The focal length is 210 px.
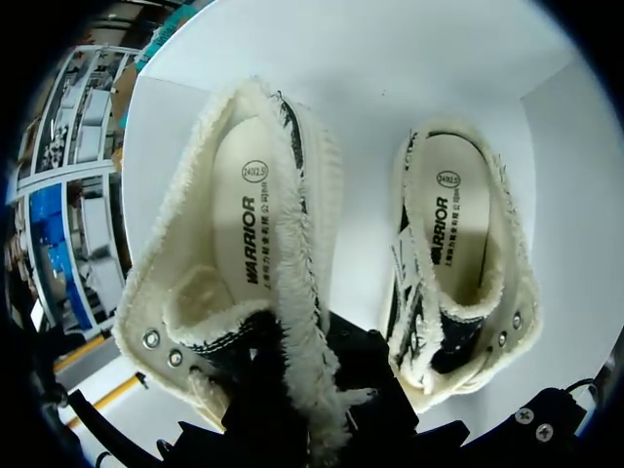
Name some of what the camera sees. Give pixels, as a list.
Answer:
- cream shoe (245, 235)

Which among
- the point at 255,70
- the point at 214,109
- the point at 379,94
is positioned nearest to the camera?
the point at 214,109

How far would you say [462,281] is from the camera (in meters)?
0.129

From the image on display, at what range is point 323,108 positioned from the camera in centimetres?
16.0

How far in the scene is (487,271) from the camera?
108mm

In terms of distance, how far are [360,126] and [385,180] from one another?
0.172 feet

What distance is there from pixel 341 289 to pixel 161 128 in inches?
16.34

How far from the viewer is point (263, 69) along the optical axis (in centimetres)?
16.8

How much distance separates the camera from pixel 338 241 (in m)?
0.187

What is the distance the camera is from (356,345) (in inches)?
3.16

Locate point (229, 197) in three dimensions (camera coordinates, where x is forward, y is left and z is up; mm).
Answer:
(101, 49, 24)

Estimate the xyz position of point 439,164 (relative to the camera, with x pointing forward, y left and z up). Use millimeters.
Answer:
(116, -80, 52)

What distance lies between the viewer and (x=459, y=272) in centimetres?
13.0

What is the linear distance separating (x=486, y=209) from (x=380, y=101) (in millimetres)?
121

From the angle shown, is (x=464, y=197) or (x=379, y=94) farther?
(x=379, y=94)

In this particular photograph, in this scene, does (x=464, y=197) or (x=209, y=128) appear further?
(x=464, y=197)

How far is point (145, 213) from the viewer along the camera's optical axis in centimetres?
32.9

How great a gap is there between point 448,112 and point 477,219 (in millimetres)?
94
